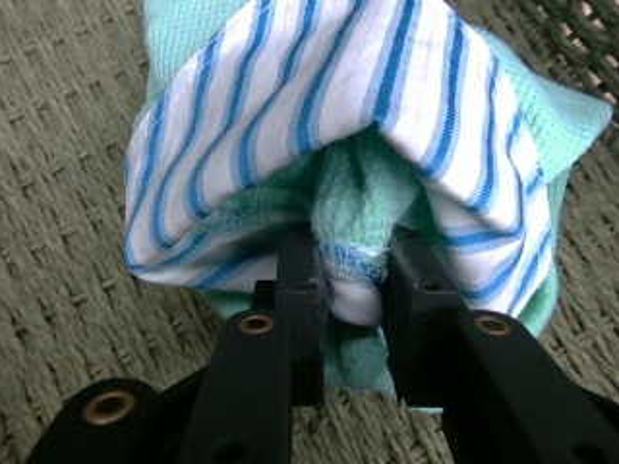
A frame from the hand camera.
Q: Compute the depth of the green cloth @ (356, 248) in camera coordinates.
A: 3.5 inches
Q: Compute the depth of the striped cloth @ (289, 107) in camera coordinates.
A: 3.0 inches
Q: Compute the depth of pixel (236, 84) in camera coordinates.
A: 3.5 inches
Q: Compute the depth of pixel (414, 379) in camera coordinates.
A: 3.1 inches
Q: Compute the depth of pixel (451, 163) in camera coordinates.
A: 2.9 inches
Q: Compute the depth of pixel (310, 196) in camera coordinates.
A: 3.8 inches
